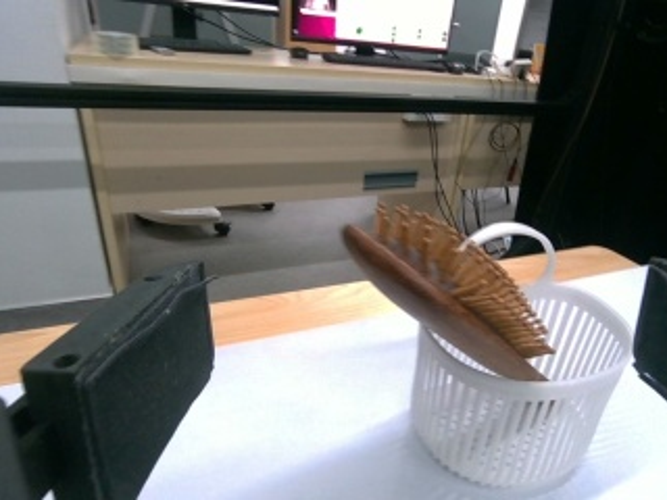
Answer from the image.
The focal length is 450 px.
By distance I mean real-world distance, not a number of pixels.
distance from the spot at pixel (659, 219) to the spot at pixel (121, 217)? A rough figure will do.
approx. 1.7 m
What is the depth value of the spot at pixel (121, 217)? A rough figure will do.
approx. 1.5 m
Tell me how far into the scene the spot at pixel (547, 155) sits, measured from the camera. A rough figure will do.
approx. 1.4 m
Depth difference? the spot at pixel (445, 59) vs. the spot at pixel (659, 219). A rough figure will do.
approx. 0.4 m
depth from camera for the spot at pixel (188, 53)
A rough figure will do.
approx. 1.3 m
